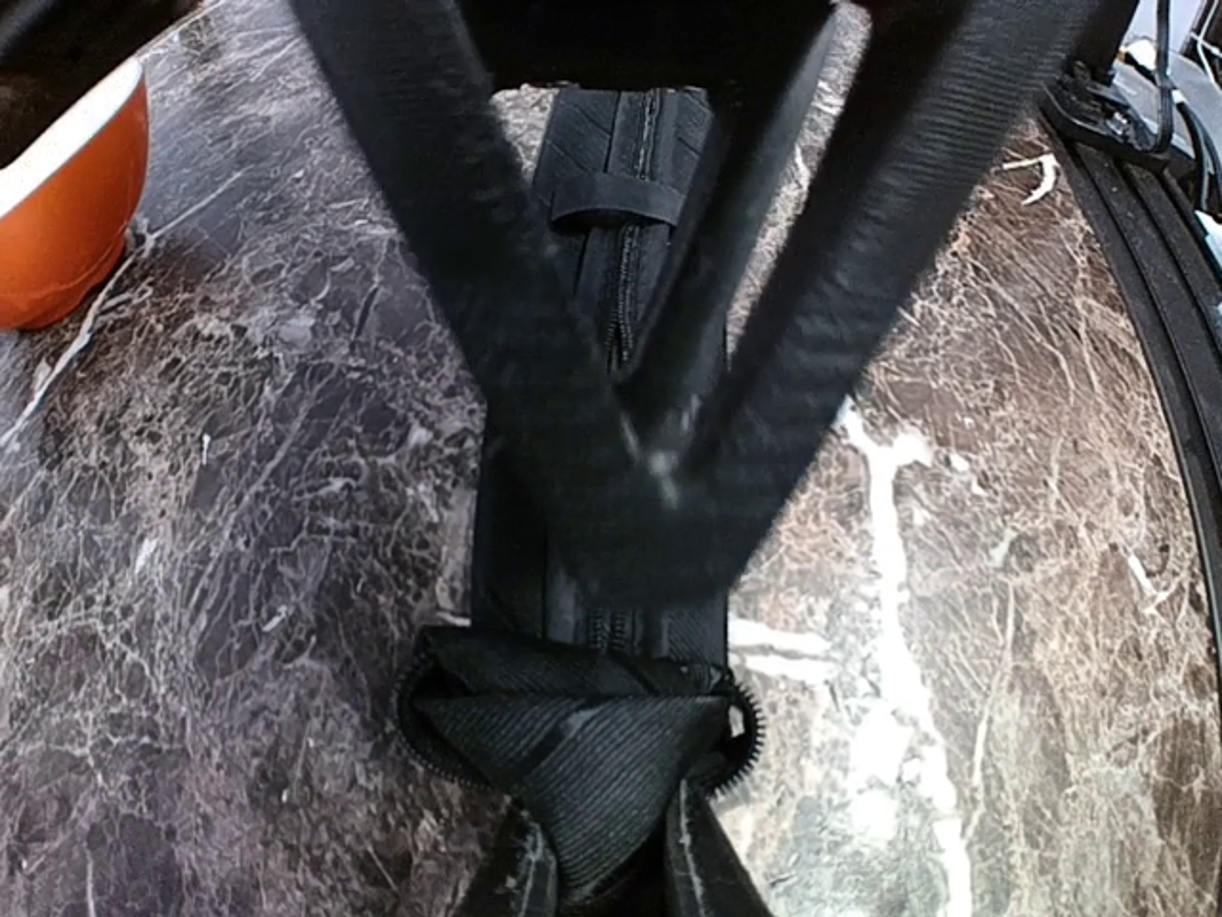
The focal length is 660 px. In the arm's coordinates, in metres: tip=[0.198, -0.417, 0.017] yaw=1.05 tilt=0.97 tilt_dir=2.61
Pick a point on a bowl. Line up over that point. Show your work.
Bowl: pixel (69, 191)
Going straight down, the gripper lands at: (609, 809)
Gap right in the image ~ -0.142 m
Gap up in the image ~ 0.126 m
Image right, in the arm's axes = (cos(yaw), sin(yaw)) = (cos(1.05), sin(1.05)) = (0.498, 0.867)
Image up, in the arm's axes = (-sin(yaw), cos(yaw)) = (-0.867, 0.498)
Move = gap right * image right + gap up * image up = -0.142 * (0.498, 0.867) + 0.126 * (-0.867, 0.498) = (-0.180, -0.060) m
Target = tip + move = (0.198, -0.417) + (-0.180, -0.060) = (0.018, -0.477) m
Distance to move = sqrt((-0.180)**2 + (-0.060)**2) = 0.190 m
Lined up to begin with (within 0.02 m)? 0.190 >= 0.02, so no
